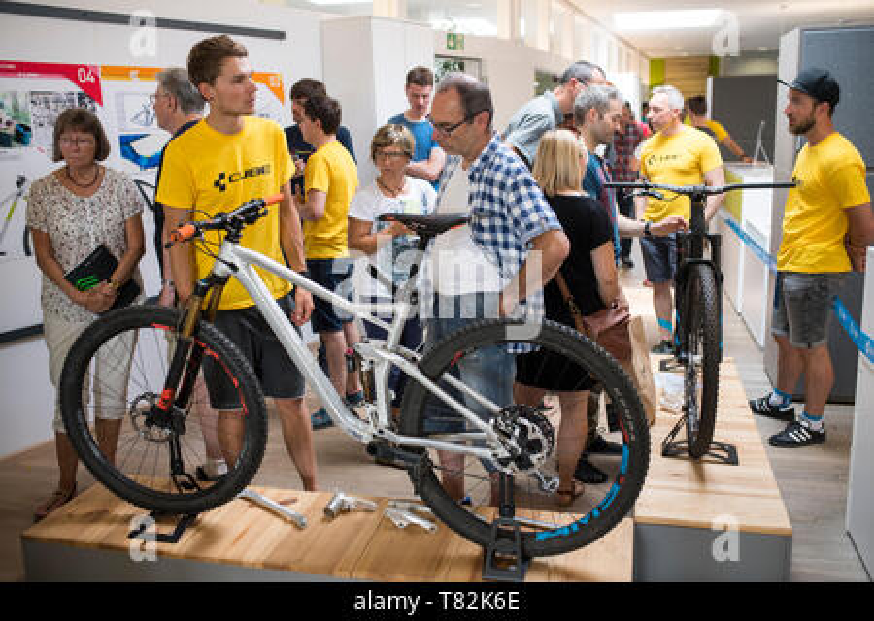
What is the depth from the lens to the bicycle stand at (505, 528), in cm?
210.2
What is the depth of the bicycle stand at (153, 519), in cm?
228.1
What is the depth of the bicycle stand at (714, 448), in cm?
291.2
